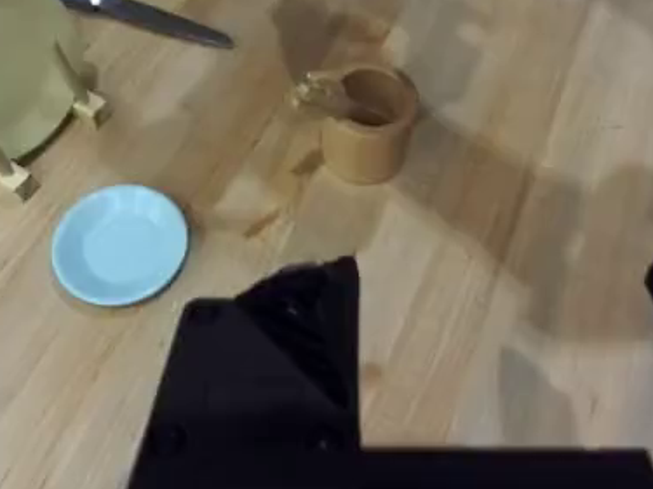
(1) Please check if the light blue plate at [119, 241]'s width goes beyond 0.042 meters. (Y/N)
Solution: Y
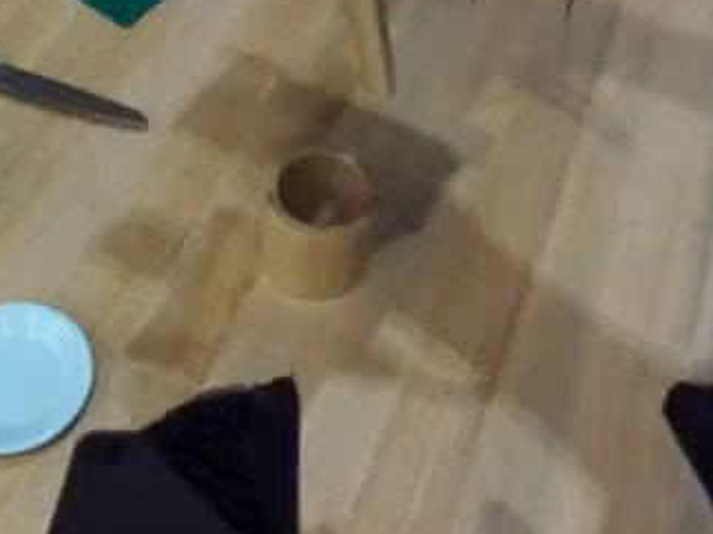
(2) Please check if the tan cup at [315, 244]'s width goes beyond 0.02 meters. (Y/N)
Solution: Y
